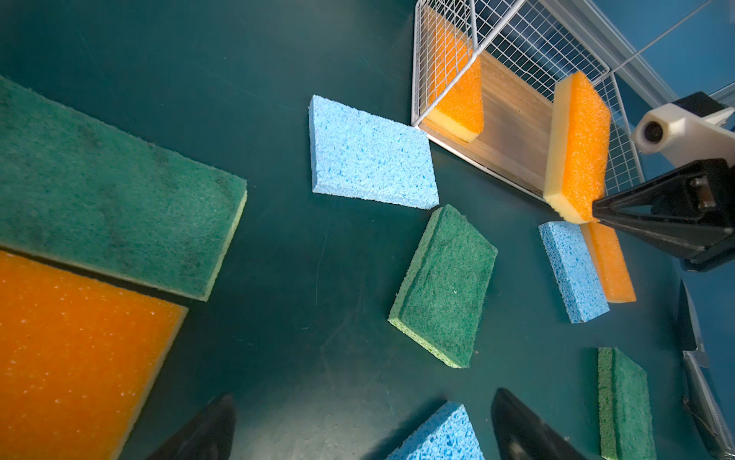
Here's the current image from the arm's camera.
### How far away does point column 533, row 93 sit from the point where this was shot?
Approx. 15.8 in.

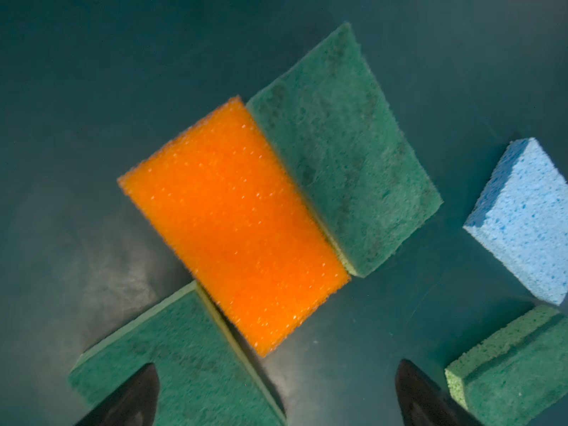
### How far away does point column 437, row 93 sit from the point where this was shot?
Approx. 6.7 in.

